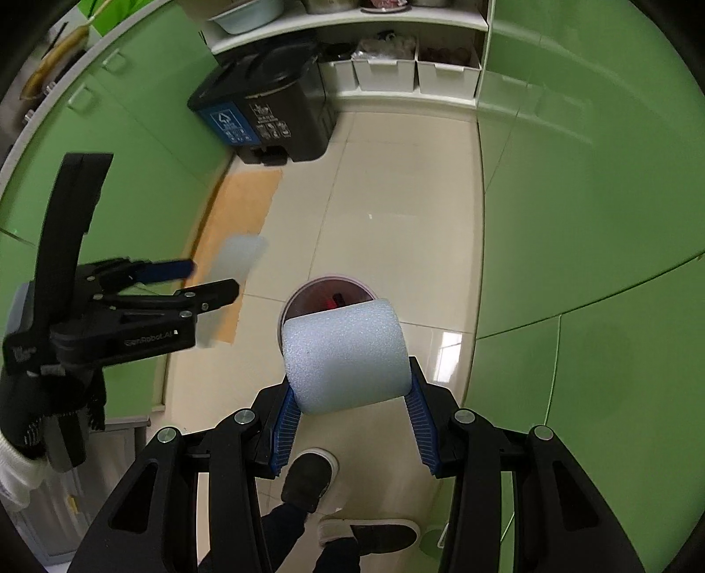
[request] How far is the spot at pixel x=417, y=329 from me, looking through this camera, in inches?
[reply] 26.2 inches
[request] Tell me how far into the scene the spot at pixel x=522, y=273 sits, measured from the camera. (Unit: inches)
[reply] 14.0 inches
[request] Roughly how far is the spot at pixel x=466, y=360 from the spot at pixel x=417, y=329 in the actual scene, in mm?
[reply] 151 millimeters
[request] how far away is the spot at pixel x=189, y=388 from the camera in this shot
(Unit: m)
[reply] 0.744 meters
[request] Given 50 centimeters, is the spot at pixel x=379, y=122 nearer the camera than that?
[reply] nope
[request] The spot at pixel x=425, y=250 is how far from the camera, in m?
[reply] 0.705 meters
